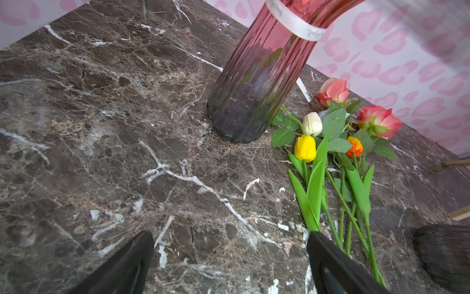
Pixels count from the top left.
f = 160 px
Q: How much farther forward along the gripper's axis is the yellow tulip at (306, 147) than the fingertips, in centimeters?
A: ~18.5 cm.
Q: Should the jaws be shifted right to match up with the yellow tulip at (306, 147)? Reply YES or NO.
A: YES.
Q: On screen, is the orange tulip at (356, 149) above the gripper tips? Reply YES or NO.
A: YES.
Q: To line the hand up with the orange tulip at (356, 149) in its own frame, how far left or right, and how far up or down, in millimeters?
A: Right by 250 mm, down by 63 mm.
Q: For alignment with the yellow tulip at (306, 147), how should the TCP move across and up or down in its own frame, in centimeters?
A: Right by 12.9 cm, down by 3.9 cm.
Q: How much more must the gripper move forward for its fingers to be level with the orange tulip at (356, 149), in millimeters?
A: ~223 mm.
